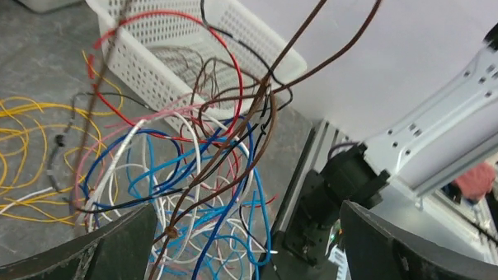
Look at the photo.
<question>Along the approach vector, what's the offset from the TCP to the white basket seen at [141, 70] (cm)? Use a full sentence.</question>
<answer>Along the tool axis, the white basket seen at [141, 70] sits beyond the tool tip by 31.1 cm.</answer>
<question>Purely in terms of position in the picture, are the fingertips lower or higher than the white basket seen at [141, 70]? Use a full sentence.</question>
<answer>In the picture, the fingertips appear lower than the white basket seen at [141, 70].</answer>
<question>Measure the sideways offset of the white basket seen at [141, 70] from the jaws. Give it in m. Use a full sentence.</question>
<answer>The left/right displacement of the white basket seen at [141, 70] relative to the tool tip is 0.150 m to the left.</answer>
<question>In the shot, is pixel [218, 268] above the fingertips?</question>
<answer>No.</answer>
